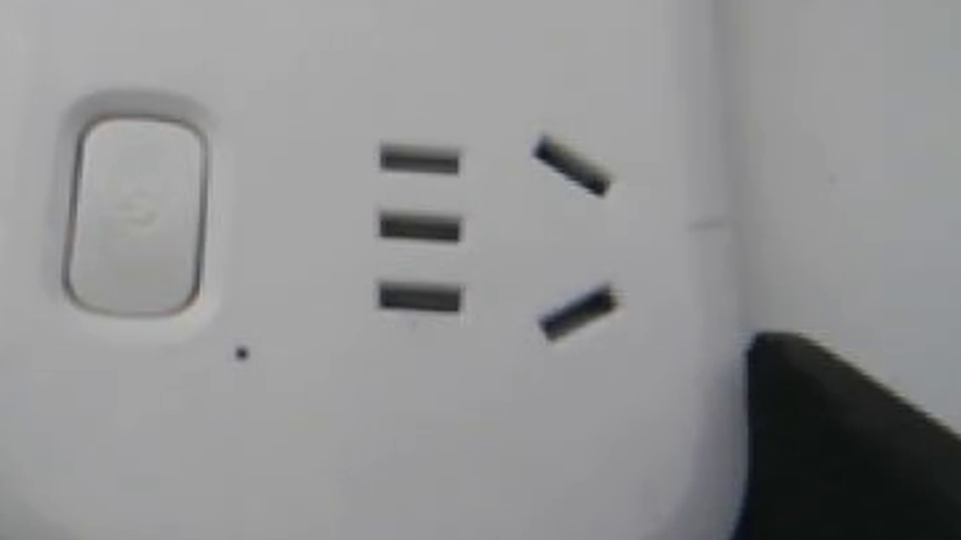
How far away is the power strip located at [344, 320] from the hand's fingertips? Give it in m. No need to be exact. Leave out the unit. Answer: 0.02
